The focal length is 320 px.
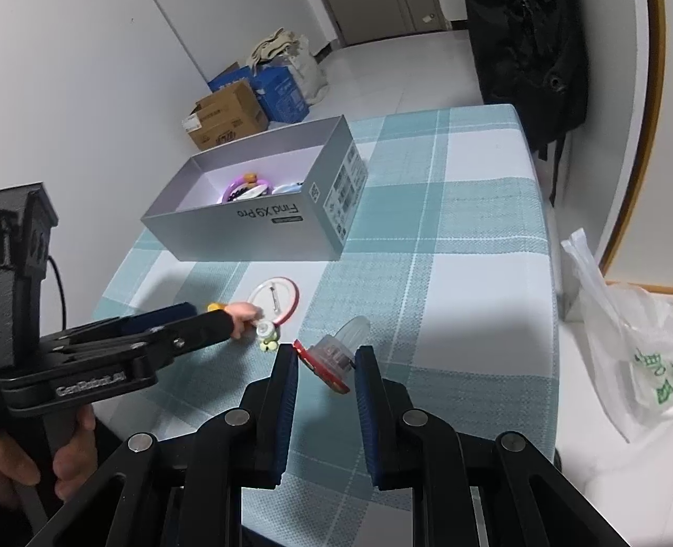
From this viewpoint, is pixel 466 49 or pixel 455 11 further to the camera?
pixel 455 11

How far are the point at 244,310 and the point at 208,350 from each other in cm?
4.7

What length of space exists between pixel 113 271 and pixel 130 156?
41.2 cm

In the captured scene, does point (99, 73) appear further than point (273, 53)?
No

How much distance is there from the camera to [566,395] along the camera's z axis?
1.474 feet

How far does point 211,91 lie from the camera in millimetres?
1210

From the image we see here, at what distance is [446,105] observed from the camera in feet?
3.58

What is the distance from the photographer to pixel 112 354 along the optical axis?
108 mm

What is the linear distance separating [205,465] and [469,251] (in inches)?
7.04

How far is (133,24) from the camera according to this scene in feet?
2.55

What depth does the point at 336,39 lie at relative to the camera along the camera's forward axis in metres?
2.05

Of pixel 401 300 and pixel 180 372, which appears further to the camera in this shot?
pixel 180 372

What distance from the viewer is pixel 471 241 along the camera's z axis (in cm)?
19.0

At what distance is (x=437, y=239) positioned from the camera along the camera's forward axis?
202mm

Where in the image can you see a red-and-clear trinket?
(337, 353)

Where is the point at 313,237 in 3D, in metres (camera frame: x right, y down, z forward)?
(-0.015, -0.023, 0.209)

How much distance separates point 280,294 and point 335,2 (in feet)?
8.43

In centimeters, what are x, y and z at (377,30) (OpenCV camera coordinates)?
(32.4, -181.7, 191.5)
